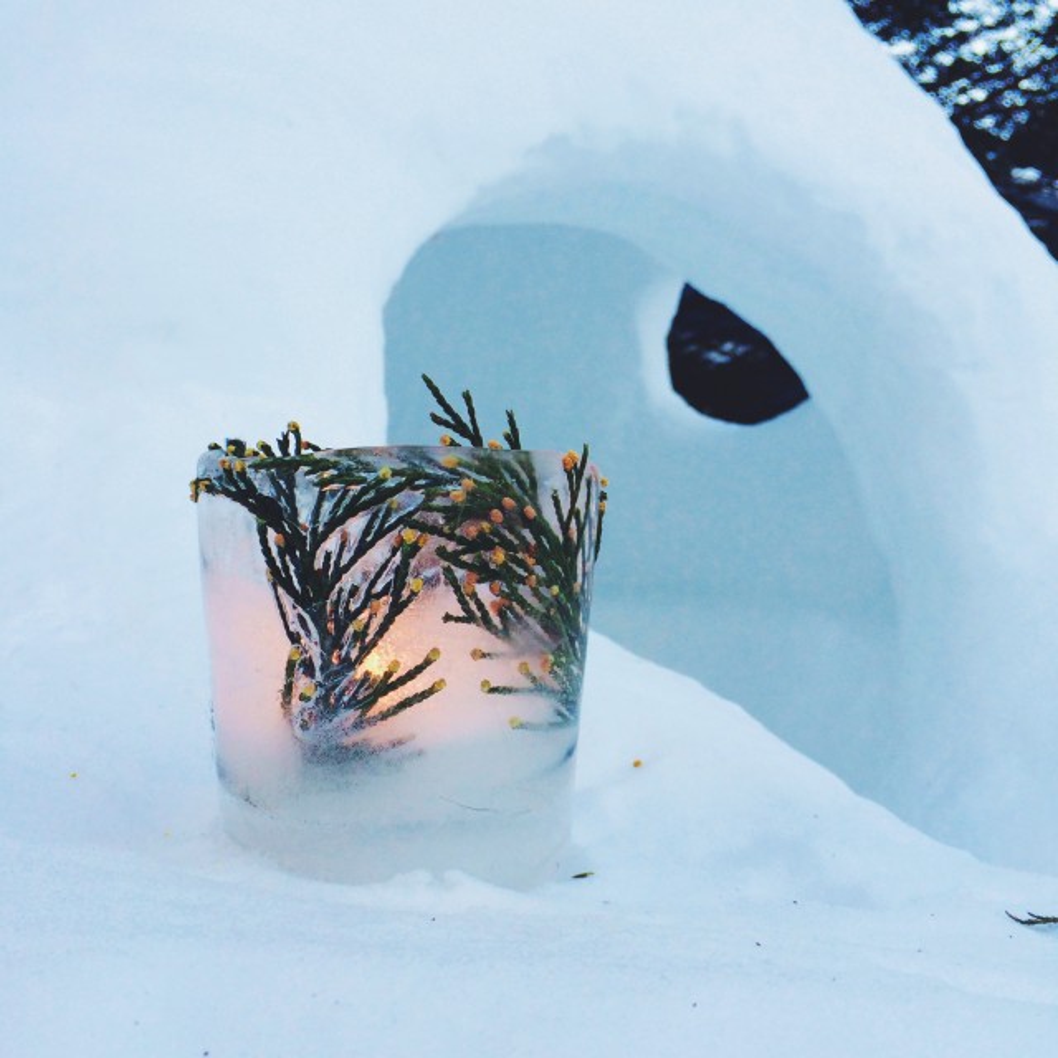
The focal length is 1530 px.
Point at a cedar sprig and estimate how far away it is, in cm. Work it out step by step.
Pixel: (331, 577)
Edges: (291, 422), (361, 746)
Apparent size = √((361 - 291)² + (746 - 422)²) = 331 px
Physical size ≈ 12.0 cm
Depth = focal length × physical size / apparent size = 1530 × 12.0 / 331 = 55.5 cm
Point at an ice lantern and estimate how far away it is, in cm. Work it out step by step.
Pixel: (397, 652)
Edges: (377, 450), (420, 867)
Apparent size = √((420 - 377)² + (867 - 450)²) = 419 px
Physical size ≈ 15.5 cm
Depth = focal length × physical size / apparent size = 1530 × 15.5 / 419 = 56.6 cm
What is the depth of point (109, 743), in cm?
65.0
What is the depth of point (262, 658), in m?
0.571
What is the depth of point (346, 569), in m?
0.552
